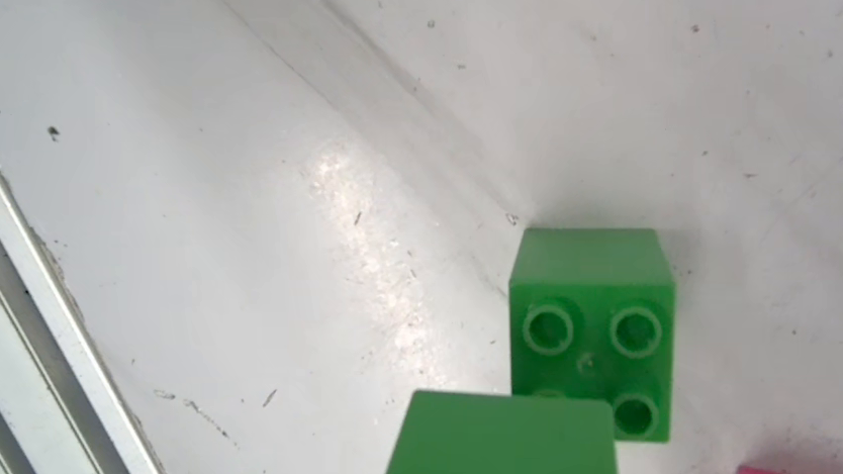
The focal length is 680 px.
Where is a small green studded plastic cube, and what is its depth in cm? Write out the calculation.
Pixel: (592, 287)
Edges: (510, 334), (674, 335)
Size in pixels = sqrt((674 - 510)^2 + (335 - 334)^2) = 164 px
Physical size ≈ 3.1 cm
Depth = focal length * physical size / size in pixels = 680 * 3.1 / 164 = 12.9 cm
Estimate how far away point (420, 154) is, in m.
0.165
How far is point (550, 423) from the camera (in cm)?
10.2
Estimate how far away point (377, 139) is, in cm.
16.6
